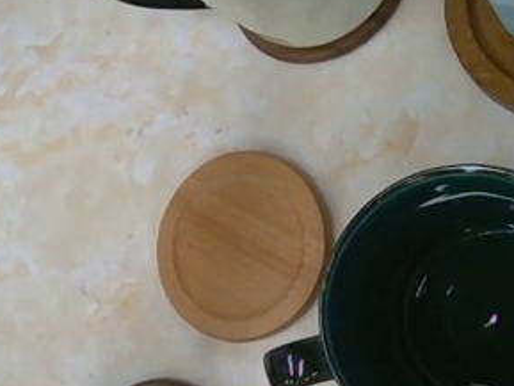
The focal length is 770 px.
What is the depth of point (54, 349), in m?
0.42
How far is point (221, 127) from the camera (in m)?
0.38
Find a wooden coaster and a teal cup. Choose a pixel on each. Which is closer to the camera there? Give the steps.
Wooden coaster: pixel (242, 244), depth ≈ 36.4 cm
Teal cup: pixel (470, 297), depth ≈ 30.8 cm
Compare the depths: 30.8 < 36.4
Closer: teal cup
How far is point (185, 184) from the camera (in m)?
0.38
